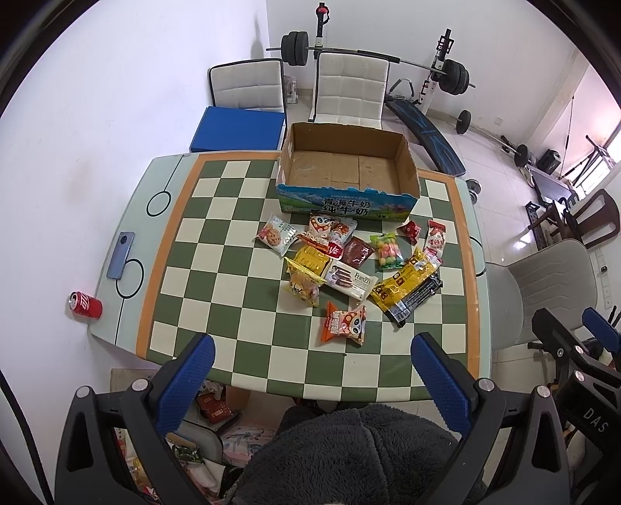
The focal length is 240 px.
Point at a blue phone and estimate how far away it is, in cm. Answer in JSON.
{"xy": [121, 255], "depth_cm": 53.3}
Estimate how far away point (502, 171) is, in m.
1.70
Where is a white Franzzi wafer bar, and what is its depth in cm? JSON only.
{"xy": [349, 277], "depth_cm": 49.2}
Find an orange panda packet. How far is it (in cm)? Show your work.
Location: (343, 324)
Edges: (324, 322), (365, 325)
Size in the image = sqrt((365 - 324)^2 + (325 - 322)^2) = 41 px
Actual size ≈ 8.2 cm
Distance = focal length * actual size / size in the image = 240 * 8.2 / 41 = 48.0 cm
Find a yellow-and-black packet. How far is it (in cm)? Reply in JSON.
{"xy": [405, 285], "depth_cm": 47.5}
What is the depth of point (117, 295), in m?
0.50
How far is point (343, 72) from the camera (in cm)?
93.1
